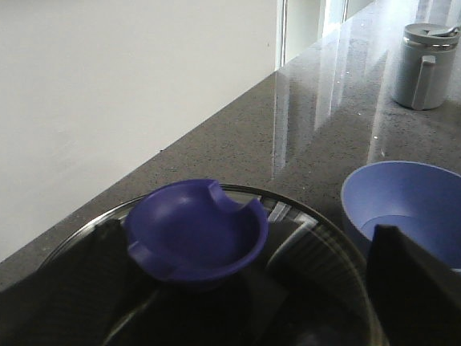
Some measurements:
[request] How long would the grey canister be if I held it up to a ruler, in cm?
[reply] 14.2 cm
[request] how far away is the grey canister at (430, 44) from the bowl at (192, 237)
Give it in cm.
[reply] 55.9 cm
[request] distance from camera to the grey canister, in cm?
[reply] 60.7 cm
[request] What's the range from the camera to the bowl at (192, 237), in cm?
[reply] 17.2 cm
